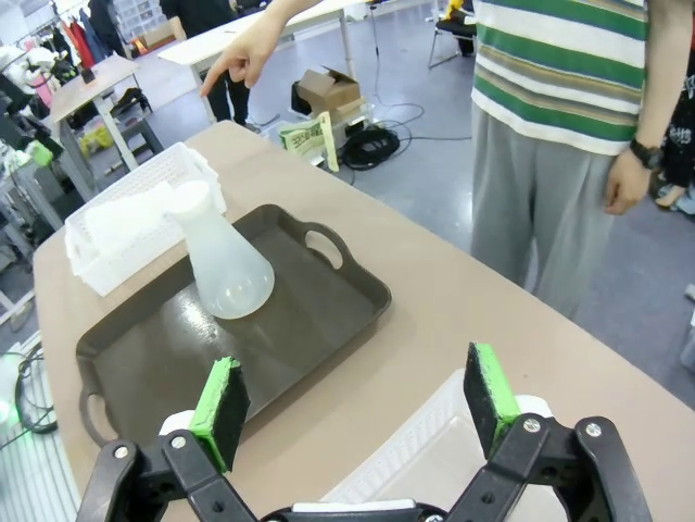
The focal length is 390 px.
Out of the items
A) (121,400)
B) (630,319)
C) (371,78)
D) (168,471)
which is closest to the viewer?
(168,471)

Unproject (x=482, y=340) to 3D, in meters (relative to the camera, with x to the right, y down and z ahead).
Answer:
(0.150, 0.079, 0.421)

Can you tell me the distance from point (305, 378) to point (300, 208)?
1.015 feet

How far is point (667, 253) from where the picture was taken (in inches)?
57.15

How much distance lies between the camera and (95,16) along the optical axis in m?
2.865

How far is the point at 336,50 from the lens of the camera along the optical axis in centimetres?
364.2

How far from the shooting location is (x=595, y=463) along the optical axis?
71mm

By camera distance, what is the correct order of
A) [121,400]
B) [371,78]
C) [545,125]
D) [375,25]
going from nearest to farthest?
[121,400] < [545,125] < [371,78] < [375,25]

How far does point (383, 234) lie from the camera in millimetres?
557

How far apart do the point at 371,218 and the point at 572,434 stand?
51.4 centimetres

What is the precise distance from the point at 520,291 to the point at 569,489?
403 mm

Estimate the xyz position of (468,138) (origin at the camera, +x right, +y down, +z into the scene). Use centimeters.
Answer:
(71.5, -78.3, 220.2)

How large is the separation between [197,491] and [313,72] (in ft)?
8.173

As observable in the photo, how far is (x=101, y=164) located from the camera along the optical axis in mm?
2967

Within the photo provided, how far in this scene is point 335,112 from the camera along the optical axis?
6.942ft

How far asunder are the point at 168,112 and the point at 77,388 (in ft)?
12.123

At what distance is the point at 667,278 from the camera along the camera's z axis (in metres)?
1.374

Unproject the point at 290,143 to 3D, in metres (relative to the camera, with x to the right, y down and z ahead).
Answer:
(-0.297, -0.642, 1.919)

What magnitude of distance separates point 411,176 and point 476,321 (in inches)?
67.66

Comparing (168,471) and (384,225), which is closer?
(168,471)

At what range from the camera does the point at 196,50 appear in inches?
66.38

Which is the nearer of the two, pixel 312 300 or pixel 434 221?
pixel 312 300

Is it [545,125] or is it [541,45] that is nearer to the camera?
[541,45]
